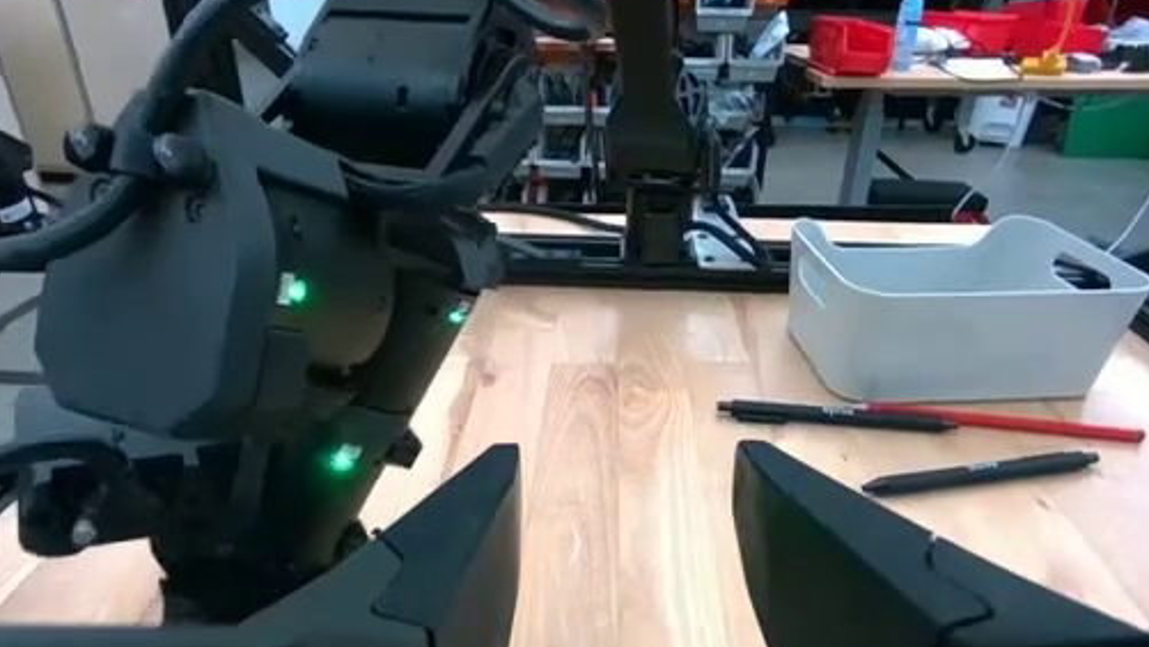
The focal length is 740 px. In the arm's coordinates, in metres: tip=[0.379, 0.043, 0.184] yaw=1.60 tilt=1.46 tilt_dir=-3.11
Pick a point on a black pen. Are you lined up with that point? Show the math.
Black pen: pixel (1051, 464)
Going straight down, the gripper lands: below the picture
Offset right in the picture ≈ 0.267 m
Offset up in the picture ≈ 0.250 m
Picture right, in the arm's axes = (cos(yaw), sin(yaw)) = (cos(1.60), sin(1.60)) = (-0.029, 1.000)
Picture up, in the arm's axes = (-sin(yaw), cos(yaw)) = (-1.000, -0.029)
Move = offset right × picture right + offset up × picture up = 0.267 × (-0.029, 1.000) + 0.250 × (-1.000, -0.029) = (-0.258, 0.260) m
Target = tip + move = (0.379, 0.043) + (-0.258, 0.260) = (0.121, 0.303) m
Length of the move = √((-0.258)² + 0.260²) = 0.366 m
Lined up (within 0.02 m)? 0.366 ≥ 0.02, so no
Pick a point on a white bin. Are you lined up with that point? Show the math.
White bin: pixel (925, 322)
Going straight down, the gripper lands: below the picture
Offset right in the picture ≈ 0.211 m
Offset up in the picture ≈ 0.313 m
Picture right, in the arm's axes = (cos(yaw), sin(yaw)) = (cos(1.60), sin(1.60)) = (-0.029, 1.000)
Picture up, in the arm's axes = (-sin(yaw), cos(yaw)) = (-1.000, -0.029)
Move = offset right × picture right + offset up × picture up = 0.211 × (-0.029, 1.000) + 0.313 × (-1.000, -0.029) = (-0.319, 0.202) m
Target = tip + move = (0.379, 0.043) + (-0.319, 0.202) = (0.060, 0.245) m
Length of the move = √((-0.319)² + 0.202²) = 0.378 m
Lined up (within 0.02 m)? 0.378 ≥ 0.02, so no
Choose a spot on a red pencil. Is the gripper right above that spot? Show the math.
Red pencil: pixel (971, 418)
Going straight down, the gripper lands: below the picture
Offset right in the picture ≈ 0.244 m
Offset up in the picture ≈ 0.296 m
Picture right, in the arm's axes = (cos(yaw), sin(yaw)) = (cos(1.60), sin(1.60)) = (-0.029, 1.000)
Picture up, in the arm's axes = (-sin(yaw), cos(yaw)) = (-1.000, -0.029)
Move = offset right × picture right + offset up × picture up = 0.244 × (-0.029, 1.000) + 0.296 × (-1.000, -0.029) = (-0.303, 0.235) m
Target = tip + move = (0.379, 0.043) + (-0.303, 0.235) = (0.076, 0.278) m
Length of the move = √((-0.303)² + 0.235²) = 0.383 m
Lined up (within 0.02 m)? 0.383 ≥ 0.02, so no
